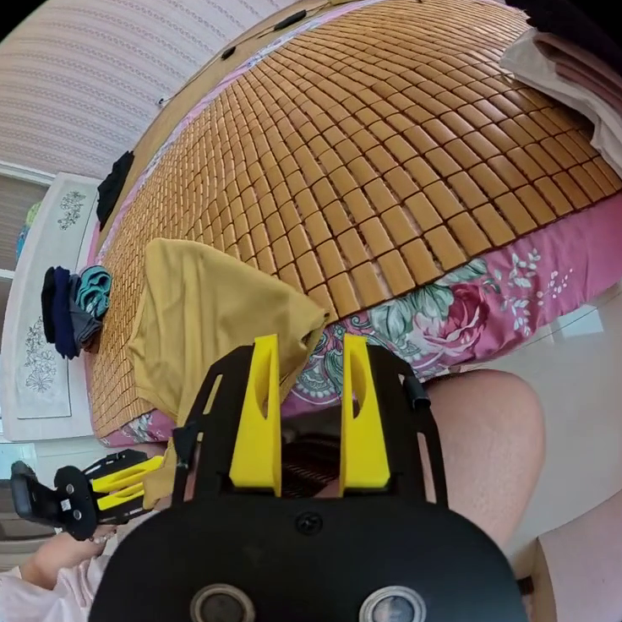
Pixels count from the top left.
Q: how far is it pixel (302,189) to pixel (444,205)
Give it in m. Answer in a sentence.
A: The distance separating pixel (302,189) and pixel (444,205) is roughly 0.183 m.
Q: Work out which of pixel (302,189) and pixel (115,337) is closer to the camera. Answer in a sentence.
A: Of pixel (302,189) and pixel (115,337), the camera is closer to pixel (302,189).
Q: In terms of distance from the camera, by what margin does pixel (187,234) exceed pixel (444,205), in m? Answer in a sentence.
A: Along the viewing axis, pixel (187,234) lies beyond pixel (444,205) by 0.254 m.
Q: Does pixel (139,161) appear closer to the camera than pixel (352,303) in this picture? (Y/N)
A: N
